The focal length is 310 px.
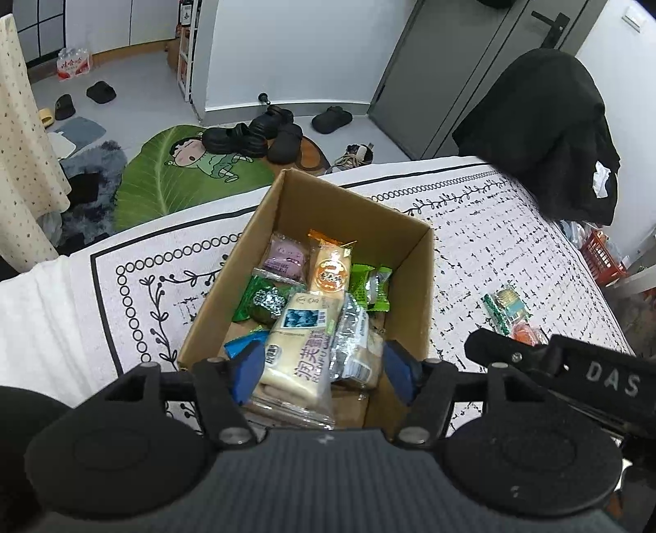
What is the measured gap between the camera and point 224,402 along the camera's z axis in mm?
72

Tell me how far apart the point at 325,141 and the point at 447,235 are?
3.501ft

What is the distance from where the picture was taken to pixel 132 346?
0.758 feet

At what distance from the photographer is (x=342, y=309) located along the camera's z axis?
238 mm

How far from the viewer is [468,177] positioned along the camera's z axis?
1.773 feet

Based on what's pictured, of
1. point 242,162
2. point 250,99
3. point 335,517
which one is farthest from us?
point 250,99

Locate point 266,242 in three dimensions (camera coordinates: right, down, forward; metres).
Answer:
(-0.060, -0.032, 0.308)

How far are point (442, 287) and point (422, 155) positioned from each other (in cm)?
123.4

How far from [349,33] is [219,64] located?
0.611 metres

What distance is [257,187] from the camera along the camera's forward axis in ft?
3.344

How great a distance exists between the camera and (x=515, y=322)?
1.197 feet

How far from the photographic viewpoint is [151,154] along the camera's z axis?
968 millimetres

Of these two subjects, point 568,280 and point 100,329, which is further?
point 568,280

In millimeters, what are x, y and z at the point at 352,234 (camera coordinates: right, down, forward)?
(29, -39, 314)

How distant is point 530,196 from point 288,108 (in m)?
1.143

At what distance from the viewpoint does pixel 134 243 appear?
279 millimetres

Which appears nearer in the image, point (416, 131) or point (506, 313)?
point (506, 313)

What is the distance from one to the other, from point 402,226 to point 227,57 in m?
1.136

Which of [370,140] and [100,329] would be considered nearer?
[100,329]

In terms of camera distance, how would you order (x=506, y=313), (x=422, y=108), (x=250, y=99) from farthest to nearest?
(x=422, y=108) > (x=250, y=99) > (x=506, y=313)

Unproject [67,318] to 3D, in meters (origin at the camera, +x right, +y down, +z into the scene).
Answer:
(-0.252, 0.045, 0.217)

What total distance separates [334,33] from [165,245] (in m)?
1.302

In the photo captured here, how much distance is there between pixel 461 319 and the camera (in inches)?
14.07
